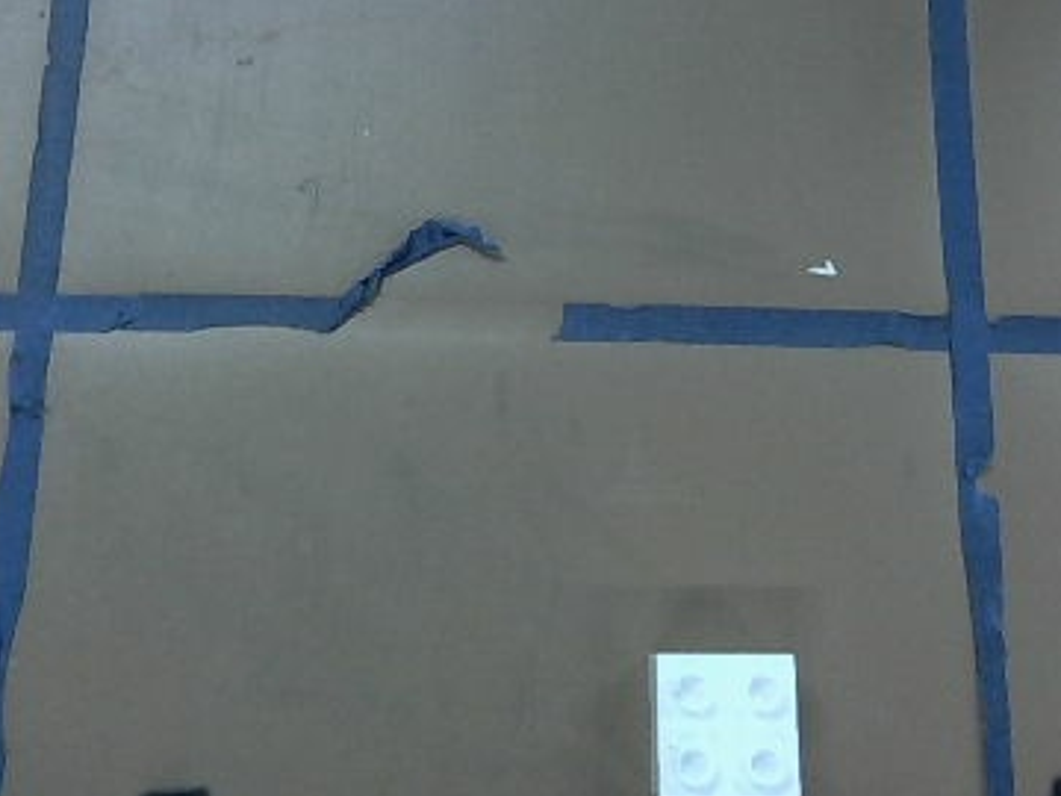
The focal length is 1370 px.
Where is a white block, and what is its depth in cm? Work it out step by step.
Position in the image: (723, 706)
Endpoints: (655, 728), (797, 728)
Apparent size = 797 - 655 = 142 px
Physical size ≈ 3.2 cm
Distance from the camera = focal length × physical size / apparent size = 1370 × 3.2 / 142 = 30.9 cm
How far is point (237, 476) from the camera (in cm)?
34.3
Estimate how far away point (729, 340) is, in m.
0.352
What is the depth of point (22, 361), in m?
0.350
